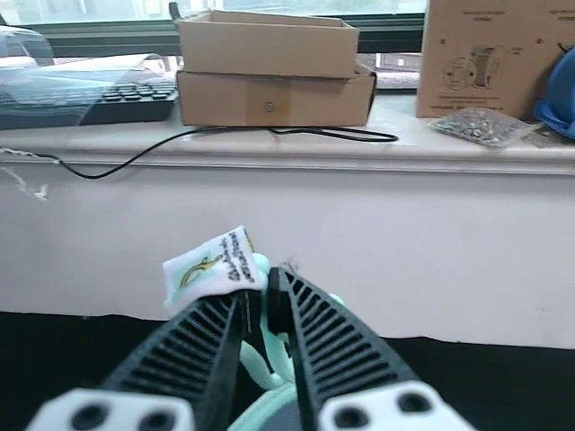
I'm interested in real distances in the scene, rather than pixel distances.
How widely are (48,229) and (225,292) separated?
36.8 cm

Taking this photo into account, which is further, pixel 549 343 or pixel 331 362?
pixel 549 343

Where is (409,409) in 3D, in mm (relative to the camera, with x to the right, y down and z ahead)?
(23, 37, 76)

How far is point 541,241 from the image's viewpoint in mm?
387

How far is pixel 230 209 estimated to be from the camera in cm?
39.4

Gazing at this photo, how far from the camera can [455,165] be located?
328mm

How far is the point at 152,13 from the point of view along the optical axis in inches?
24.62

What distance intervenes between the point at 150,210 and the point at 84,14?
421 millimetres

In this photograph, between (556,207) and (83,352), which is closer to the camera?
(556,207)

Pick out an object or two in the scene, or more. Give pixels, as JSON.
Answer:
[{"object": "white label", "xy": [211, 264]}]

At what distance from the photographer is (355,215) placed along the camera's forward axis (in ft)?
1.256

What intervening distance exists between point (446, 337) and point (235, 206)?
29.4 cm

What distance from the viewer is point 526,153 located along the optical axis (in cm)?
31.6

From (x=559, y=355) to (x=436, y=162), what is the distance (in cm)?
32.4

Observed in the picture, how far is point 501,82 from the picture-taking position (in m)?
0.348

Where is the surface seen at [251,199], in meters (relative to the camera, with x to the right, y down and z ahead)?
(-0.032, -0.009, 0.384)

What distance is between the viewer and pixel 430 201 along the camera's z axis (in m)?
0.367

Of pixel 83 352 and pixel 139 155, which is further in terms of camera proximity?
pixel 83 352
